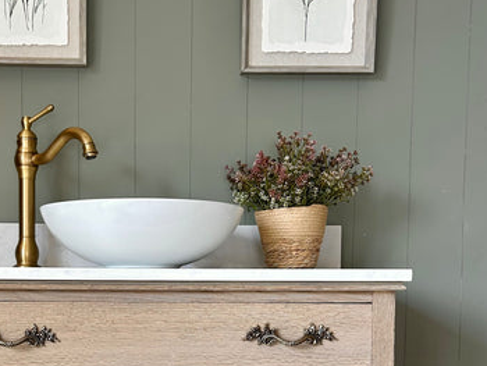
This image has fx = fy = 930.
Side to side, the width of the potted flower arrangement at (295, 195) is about 0.28 metres.
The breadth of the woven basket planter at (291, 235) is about 0.14 metres.
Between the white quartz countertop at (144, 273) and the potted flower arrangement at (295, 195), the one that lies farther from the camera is the potted flower arrangement.
